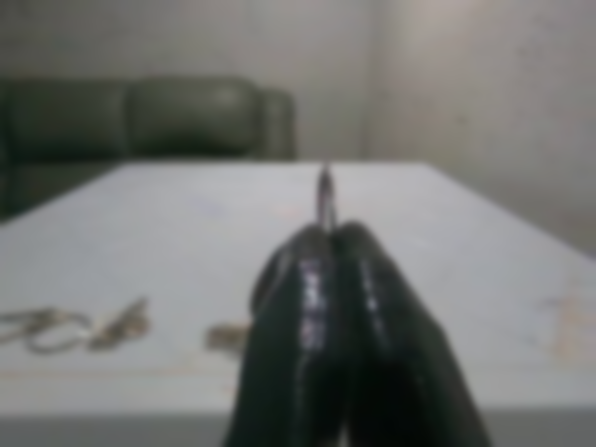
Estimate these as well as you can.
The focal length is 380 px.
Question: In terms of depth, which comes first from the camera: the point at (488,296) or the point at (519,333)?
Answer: the point at (519,333)

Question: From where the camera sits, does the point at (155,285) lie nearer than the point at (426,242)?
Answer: yes

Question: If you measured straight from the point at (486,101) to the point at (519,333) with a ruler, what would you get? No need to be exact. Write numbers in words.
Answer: seventy centimetres

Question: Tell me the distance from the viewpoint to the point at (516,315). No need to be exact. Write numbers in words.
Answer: thirty-three centimetres

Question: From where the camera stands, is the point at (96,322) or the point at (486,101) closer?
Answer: the point at (96,322)

